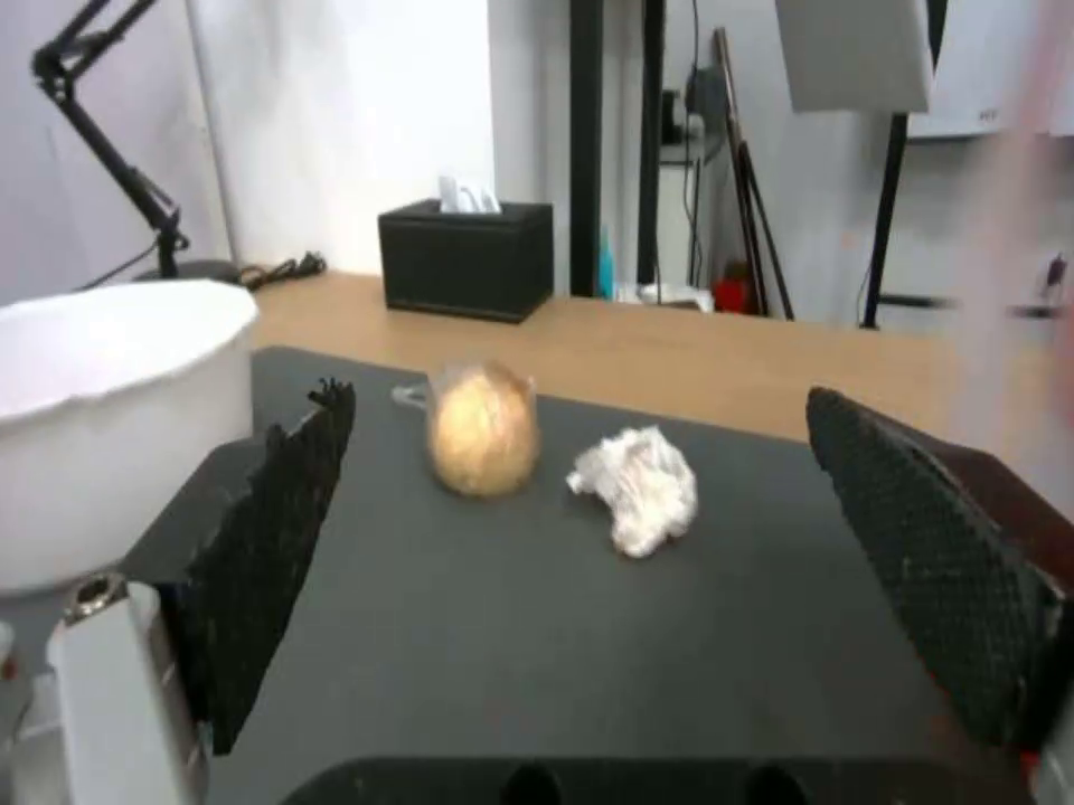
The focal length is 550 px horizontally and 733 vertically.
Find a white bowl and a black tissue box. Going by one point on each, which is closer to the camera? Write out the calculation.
White bowl: pixel (91, 432), depth: about 29.4 cm
Black tissue box: pixel (460, 264), depth: about 67.7 cm
Compare the depths: 29.4 < 67.7
Closer: white bowl
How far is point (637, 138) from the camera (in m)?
1.341
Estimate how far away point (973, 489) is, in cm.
8.5
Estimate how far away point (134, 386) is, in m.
0.301
